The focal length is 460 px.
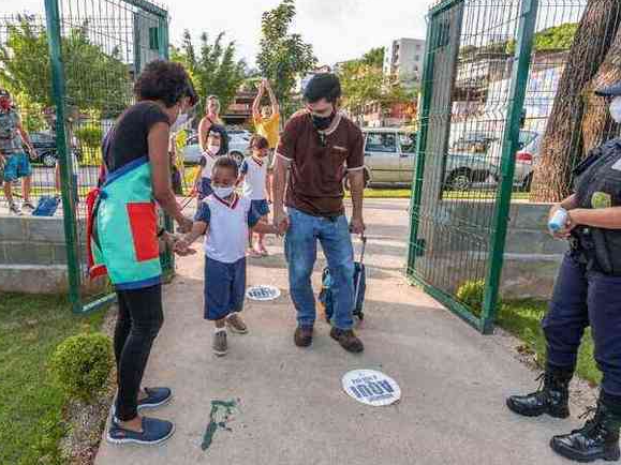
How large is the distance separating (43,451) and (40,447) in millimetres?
30

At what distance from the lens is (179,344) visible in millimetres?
3390

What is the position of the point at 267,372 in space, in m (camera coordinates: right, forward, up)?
(-0.29, 3.07, -0.93)

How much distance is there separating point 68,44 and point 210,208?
183cm

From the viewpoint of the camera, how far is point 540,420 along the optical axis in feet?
9.02

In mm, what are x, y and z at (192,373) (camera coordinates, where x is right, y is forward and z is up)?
(-783, 3009, -933)

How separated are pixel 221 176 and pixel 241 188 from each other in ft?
6.85

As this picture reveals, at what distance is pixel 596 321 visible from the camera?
231 centimetres

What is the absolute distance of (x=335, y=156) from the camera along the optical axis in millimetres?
3201

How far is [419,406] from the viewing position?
2803 millimetres

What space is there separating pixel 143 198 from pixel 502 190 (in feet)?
8.62

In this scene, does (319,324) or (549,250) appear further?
(549,250)

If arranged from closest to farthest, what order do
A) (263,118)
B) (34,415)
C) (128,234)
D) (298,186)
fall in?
(128,234) < (34,415) < (298,186) < (263,118)

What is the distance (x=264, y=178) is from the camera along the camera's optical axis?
16.7 feet

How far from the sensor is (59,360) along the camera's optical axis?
2.58 metres

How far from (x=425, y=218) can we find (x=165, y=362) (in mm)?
2894

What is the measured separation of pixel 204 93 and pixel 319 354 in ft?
72.5

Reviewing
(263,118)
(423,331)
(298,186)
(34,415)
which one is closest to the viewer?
(34,415)

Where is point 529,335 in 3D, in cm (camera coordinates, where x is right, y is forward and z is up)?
(175, 389, -83)

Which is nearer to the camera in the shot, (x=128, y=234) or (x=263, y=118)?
(x=128, y=234)

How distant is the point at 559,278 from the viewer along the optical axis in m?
2.60

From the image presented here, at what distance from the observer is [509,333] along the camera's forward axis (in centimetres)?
392

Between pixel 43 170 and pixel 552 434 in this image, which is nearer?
pixel 552 434
